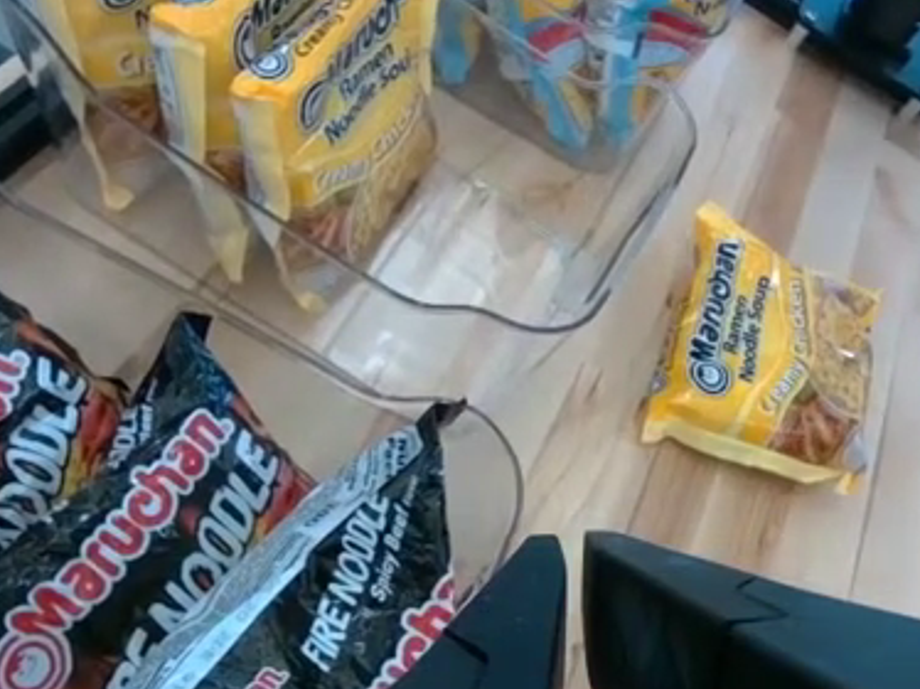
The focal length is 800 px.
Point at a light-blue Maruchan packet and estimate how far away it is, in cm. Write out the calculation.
Location: (542, 47)
Edge pixels: (504, 71), (586, 57)
Apparent size = sqrt((586 - 504)^2 + (71 - 57)^2) = 83 px
Real size: about 4.7 cm
Distance from the camera = focal length * real size / apparent size = 800 * 4.7 / 83 = 45.3 cm
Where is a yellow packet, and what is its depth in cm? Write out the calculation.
Location: (766, 365)
Edge pixels: (676, 322), (869, 372)
Apparent size = sqrt((869 - 676)^2 + (372 - 322)^2) = 199 px
Real size: about 10.7 cm
Distance from the camera = focal length * real size / apparent size = 800 * 10.7 / 199 = 43.0 cm
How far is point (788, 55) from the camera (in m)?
0.619
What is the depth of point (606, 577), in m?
0.093
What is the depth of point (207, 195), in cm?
32.7
